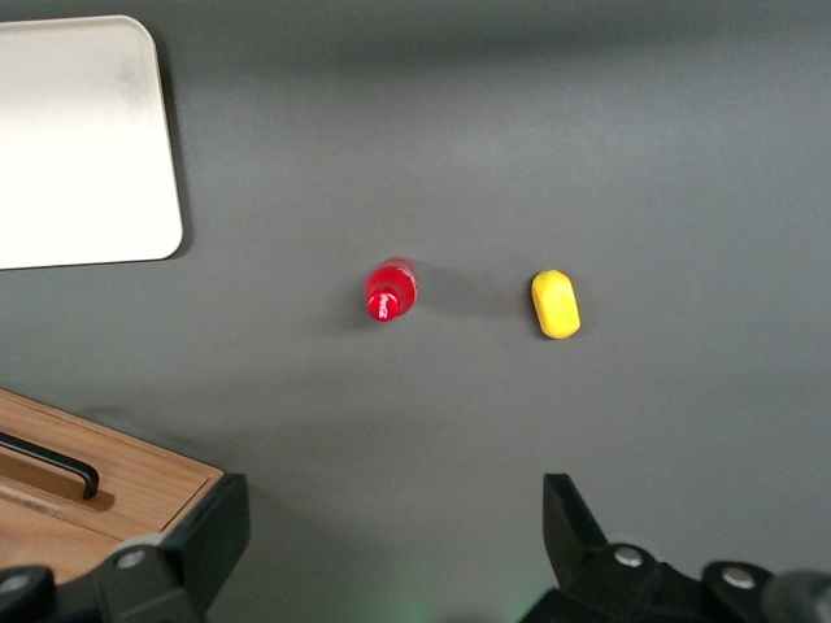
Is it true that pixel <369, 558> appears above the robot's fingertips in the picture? No.
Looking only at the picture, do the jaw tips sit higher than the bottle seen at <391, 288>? No.
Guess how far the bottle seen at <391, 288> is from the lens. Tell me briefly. I'd say 20.0 inches.
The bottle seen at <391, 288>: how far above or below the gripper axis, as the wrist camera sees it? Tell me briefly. Approximately 1.2 inches up.
